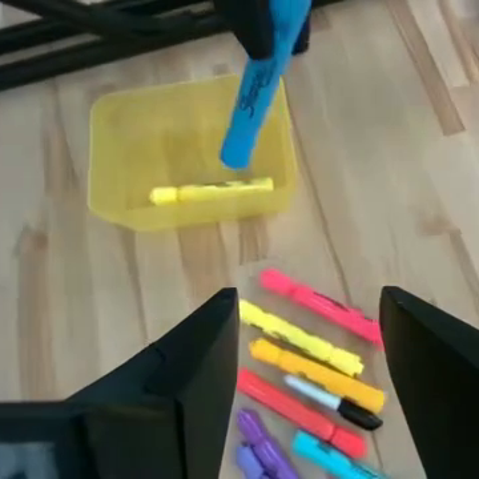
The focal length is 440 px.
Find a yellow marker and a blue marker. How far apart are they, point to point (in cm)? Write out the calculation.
Yellow marker: pixel (349, 387), depth: about 35.6 cm
Blue marker: pixel (313, 450), depth: about 34.4 cm
Gap in the image plane: about 5.5 cm
Depth gap = 35.6 - 34.4 = 1.2 cm
Straight-line distance = sqrt(gap in the image plane^2 + depth gap^2) = sqrt(5.5^2 + 1.2^2) = 5.6 cm
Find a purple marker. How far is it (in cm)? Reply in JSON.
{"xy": [269, 453], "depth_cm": 34.8}
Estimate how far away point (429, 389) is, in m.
0.08
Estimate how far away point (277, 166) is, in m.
0.44
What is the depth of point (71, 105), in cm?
49.2
